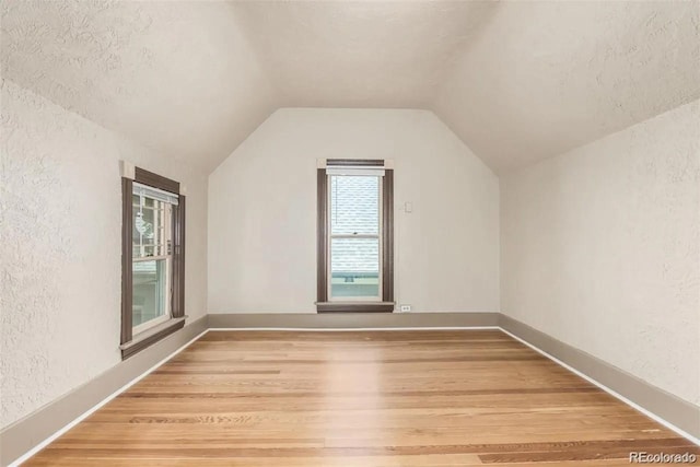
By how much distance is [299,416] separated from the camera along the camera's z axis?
230 cm

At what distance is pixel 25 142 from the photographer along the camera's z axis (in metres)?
1.89

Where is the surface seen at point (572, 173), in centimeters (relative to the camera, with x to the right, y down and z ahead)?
(200, -54, 320)

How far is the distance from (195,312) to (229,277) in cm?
58

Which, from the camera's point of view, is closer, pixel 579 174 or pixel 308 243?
pixel 579 174

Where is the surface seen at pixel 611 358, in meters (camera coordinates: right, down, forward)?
(1.99, 0.95, 2.71)

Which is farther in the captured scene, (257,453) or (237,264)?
(237,264)

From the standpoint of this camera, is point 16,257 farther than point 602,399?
No

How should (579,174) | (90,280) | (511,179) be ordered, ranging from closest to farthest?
(90,280) → (579,174) → (511,179)

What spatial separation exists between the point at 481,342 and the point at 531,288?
0.80 m

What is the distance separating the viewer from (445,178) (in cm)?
459

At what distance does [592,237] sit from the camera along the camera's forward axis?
9.68 ft

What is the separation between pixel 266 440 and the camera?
6.68 ft

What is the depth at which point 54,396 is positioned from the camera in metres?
2.08

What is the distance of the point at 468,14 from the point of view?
98.1 inches

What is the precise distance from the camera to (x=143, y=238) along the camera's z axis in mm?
3260

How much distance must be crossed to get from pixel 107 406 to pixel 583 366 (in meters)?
3.64

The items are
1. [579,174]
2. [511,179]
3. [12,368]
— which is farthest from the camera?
[511,179]

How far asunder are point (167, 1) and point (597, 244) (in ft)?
11.3

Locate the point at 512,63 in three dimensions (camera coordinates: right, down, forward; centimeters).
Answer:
(123, -128, 269)

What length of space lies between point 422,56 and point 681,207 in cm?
218

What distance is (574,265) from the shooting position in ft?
10.4

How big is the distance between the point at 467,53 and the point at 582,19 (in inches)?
42.1
